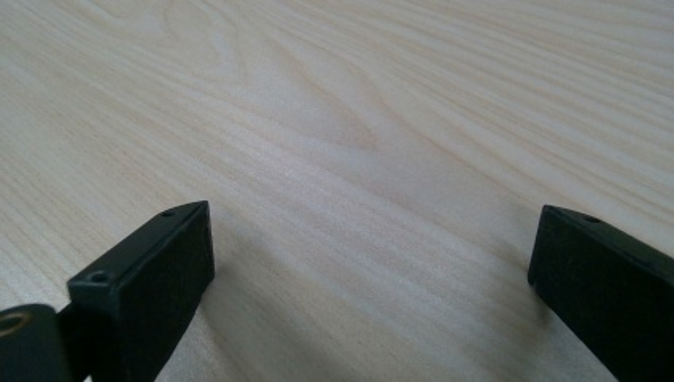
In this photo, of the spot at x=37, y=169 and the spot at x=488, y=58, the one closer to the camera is the spot at x=37, y=169.
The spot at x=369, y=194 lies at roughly 4.3 inches from the camera.
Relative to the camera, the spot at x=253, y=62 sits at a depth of 5.4 inches.
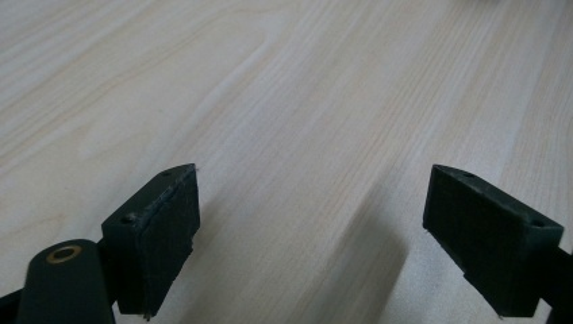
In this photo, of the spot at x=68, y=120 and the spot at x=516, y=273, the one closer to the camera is the spot at x=516, y=273.
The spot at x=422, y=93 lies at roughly 5.5 inches from the camera.
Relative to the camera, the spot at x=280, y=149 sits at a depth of 4.8 inches.
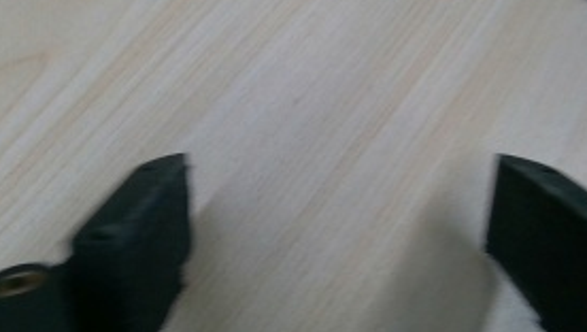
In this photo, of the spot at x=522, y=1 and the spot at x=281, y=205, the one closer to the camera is the spot at x=281, y=205.
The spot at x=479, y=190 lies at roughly 4.5 inches from the camera.
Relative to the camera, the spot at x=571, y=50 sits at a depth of 5.1 inches.
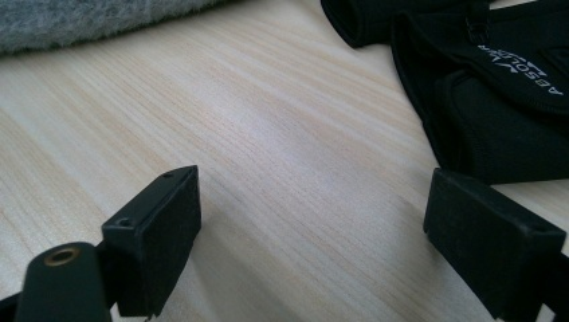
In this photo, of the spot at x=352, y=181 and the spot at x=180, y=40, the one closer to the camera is the spot at x=352, y=181.
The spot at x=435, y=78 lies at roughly 5.1 inches from the camera.
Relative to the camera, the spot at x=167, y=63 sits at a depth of 5.6 inches.
